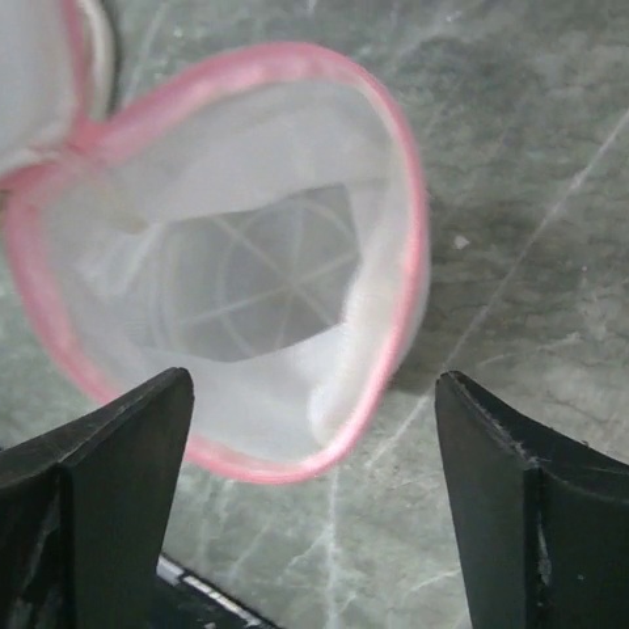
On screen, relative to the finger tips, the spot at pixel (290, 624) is lower.
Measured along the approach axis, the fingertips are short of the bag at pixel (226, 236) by 168 mm.
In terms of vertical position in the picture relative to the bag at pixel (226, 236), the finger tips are further down.
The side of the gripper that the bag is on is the left.
